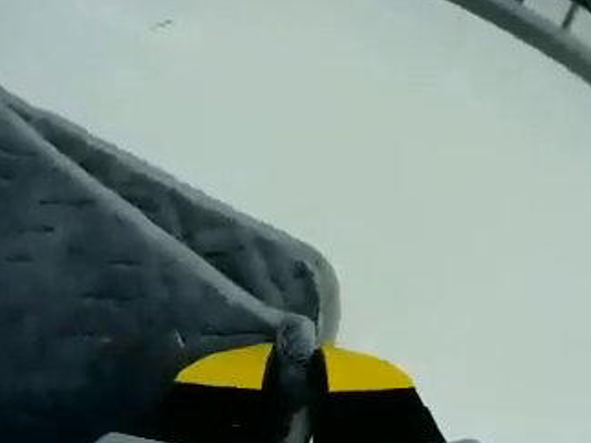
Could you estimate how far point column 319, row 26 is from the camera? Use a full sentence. The depth of point column 319, row 26 is 37.5 cm.
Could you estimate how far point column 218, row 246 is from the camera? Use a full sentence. The depth of point column 218, row 246 is 16.7 cm.
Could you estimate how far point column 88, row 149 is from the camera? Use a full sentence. The depth of point column 88, row 149 is 18.1 cm.
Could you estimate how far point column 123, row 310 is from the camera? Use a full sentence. The depth of point column 123, row 310 is 12.8 cm.
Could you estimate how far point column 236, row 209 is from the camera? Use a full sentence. The depth of point column 236, row 209 is 18.6 cm.
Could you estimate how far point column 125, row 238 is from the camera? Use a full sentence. The depth of point column 125, row 238 is 15.0 cm.
